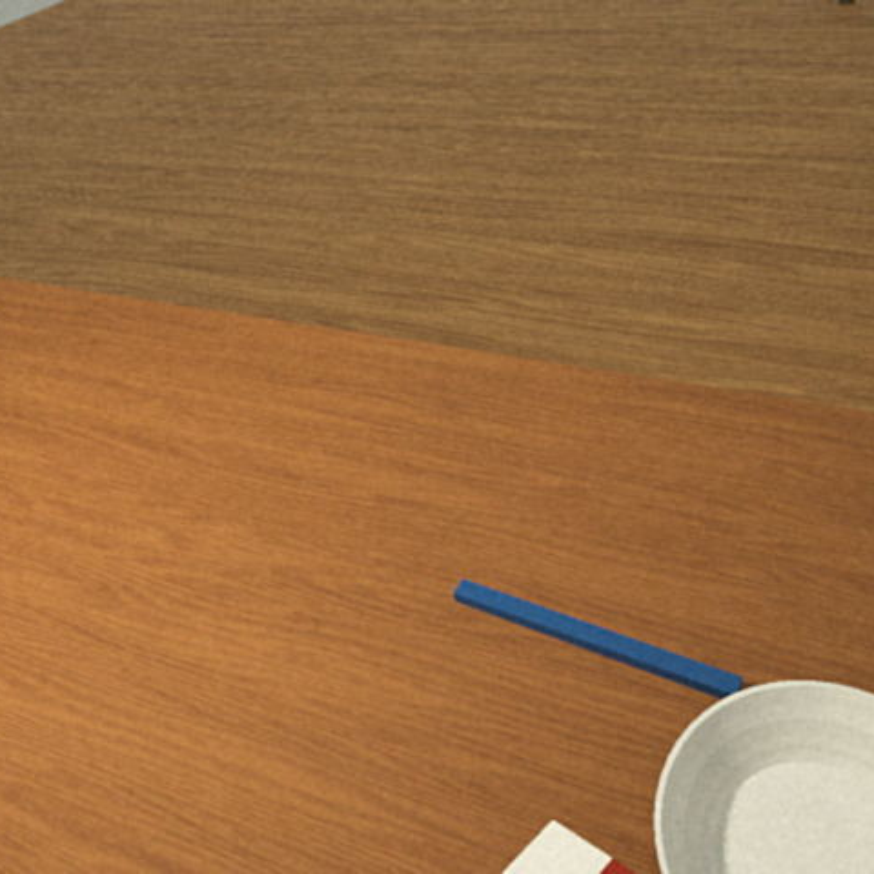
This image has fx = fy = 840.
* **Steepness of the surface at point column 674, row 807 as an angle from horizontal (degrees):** 52°
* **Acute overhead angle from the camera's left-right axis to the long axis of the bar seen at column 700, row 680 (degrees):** 31°
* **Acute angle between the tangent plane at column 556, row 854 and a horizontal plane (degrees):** 30°
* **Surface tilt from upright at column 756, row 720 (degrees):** 40°
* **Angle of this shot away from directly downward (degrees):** 50°
